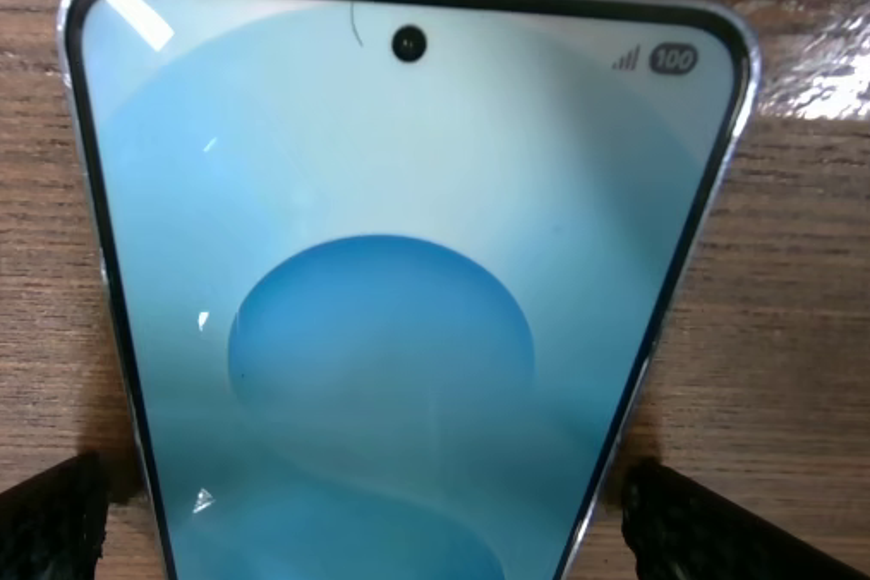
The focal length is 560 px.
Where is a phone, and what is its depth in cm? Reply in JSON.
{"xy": [405, 169], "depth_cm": 6.4}
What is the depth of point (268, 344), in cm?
7.5
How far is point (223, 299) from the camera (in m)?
0.07
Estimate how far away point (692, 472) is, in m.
0.09
